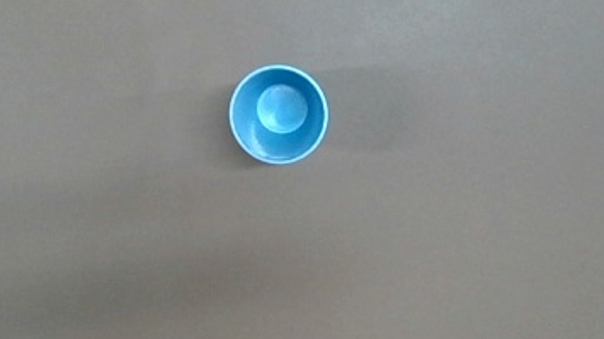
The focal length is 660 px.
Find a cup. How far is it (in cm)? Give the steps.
Location: (278, 116)
Edges: (243, 79), (313, 149)
Span in the image = √((313 − 243)² + (149 − 79)²) = 99 px
Physical span ≈ 9.0 cm
Depth = focal length × physical span ÷ span in the image = 660 × 9.0 ÷ 99 = 60.0 cm
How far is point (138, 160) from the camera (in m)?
0.640
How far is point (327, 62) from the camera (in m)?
0.624
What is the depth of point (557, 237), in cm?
64.4
